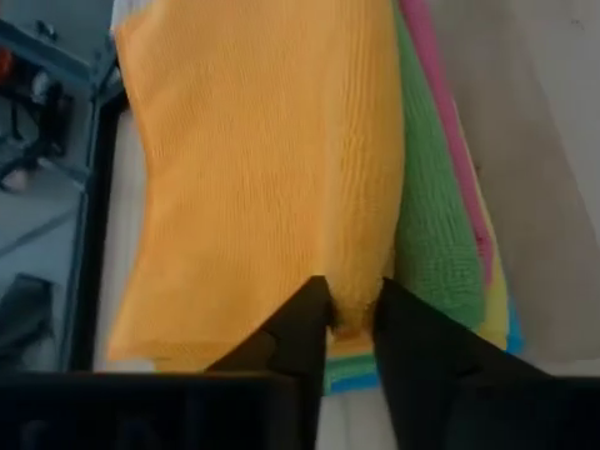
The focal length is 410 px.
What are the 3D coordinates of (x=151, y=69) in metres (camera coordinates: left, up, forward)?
(0.086, 0.091, 0.241)

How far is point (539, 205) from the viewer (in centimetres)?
13.7

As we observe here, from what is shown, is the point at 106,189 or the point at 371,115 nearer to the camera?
the point at 371,115

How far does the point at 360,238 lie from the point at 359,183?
1.4 centimetres

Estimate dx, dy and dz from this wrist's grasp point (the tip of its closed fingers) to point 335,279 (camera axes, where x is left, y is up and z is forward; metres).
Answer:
(0.007, 0.008, -0.014)

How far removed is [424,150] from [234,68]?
0.132 m

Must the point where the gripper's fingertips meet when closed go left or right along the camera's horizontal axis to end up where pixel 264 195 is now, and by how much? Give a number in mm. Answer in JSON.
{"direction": "left", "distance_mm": 31}

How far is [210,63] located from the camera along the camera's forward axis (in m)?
0.221

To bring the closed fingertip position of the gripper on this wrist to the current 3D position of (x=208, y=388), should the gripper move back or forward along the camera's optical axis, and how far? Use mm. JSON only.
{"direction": "back", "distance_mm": 73}

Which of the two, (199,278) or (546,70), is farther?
(199,278)

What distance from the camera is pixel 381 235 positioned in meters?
0.098

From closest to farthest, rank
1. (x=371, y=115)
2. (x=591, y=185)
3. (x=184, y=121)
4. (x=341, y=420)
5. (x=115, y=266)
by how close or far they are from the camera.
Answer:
1. (x=371, y=115)
2. (x=591, y=185)
3. (x=341, y=420)
4. (x=184, y=121)
5. (x=115, y=266)

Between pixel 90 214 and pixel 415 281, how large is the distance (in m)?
0.352

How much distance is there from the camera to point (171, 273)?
198 millimetres

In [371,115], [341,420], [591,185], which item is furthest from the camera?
[341,420]

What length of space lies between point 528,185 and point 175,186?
16.5 cm

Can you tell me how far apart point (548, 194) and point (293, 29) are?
0.133 meters

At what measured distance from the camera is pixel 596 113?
13.4 centimetres

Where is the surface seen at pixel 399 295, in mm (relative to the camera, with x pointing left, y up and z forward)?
(-22, -16, 90)

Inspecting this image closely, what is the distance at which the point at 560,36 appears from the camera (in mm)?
147

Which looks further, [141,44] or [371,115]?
[141,44]

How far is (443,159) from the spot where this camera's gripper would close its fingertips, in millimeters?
48

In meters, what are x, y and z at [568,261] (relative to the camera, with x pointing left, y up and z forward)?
(-0.088, -0.012, 0.128)

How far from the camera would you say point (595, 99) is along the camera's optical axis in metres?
0.135

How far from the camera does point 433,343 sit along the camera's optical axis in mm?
68

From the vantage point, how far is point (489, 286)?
4.39 inches

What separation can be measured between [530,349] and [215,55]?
201 millimetres
